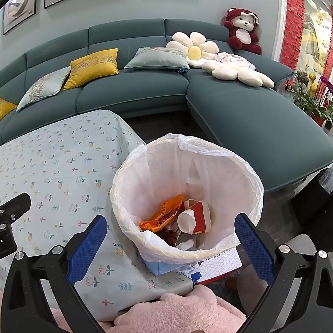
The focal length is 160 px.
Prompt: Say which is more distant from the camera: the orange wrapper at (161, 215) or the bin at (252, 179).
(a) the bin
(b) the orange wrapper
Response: b

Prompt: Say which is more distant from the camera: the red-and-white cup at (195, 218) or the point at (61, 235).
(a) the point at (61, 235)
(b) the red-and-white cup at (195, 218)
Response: b

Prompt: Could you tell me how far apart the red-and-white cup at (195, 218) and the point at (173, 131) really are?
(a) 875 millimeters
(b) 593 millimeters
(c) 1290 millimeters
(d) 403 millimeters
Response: a

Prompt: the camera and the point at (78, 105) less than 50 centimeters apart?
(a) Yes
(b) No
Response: b

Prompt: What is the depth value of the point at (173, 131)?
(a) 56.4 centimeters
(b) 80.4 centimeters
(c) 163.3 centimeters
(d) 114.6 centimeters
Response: d

